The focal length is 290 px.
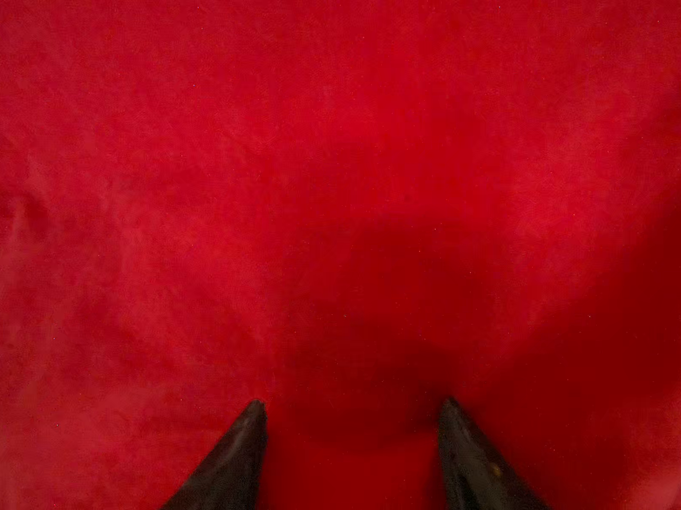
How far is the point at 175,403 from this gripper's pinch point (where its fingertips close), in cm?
6.0

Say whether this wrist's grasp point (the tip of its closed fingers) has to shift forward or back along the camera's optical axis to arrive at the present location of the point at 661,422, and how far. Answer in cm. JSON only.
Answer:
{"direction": "back", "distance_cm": 1.8}

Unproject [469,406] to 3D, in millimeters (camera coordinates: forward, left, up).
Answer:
(92, -42, -46)

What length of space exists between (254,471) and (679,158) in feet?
0.474

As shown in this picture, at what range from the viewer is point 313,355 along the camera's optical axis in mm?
97

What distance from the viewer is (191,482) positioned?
2.55 inches

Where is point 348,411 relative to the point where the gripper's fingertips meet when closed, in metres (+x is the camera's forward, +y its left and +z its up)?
(0.000, -0.001, 0.001)

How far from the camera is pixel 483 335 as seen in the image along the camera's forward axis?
90 millimetres

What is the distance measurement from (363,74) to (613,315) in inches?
4.00

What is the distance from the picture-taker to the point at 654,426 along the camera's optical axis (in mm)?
77

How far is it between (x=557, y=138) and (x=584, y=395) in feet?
0.236

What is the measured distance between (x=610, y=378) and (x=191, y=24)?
0.169 m

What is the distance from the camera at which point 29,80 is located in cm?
10.9

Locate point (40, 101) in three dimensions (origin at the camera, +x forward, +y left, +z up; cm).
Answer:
(11.1, 11.3, 5.4)

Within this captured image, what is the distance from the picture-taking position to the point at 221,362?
10.2cm

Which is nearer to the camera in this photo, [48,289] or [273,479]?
[273,479]

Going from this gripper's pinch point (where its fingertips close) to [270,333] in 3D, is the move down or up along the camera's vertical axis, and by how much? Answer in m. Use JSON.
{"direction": "up", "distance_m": 0.024}

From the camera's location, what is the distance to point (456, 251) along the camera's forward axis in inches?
3.56

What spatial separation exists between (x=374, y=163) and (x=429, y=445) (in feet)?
0.289

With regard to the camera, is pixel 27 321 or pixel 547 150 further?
pixel 27 321

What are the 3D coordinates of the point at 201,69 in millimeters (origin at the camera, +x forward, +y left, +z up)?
(101, 48, 61)

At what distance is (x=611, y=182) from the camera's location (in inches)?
3.18

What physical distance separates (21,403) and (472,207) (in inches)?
6.79

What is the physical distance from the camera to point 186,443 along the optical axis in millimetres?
101
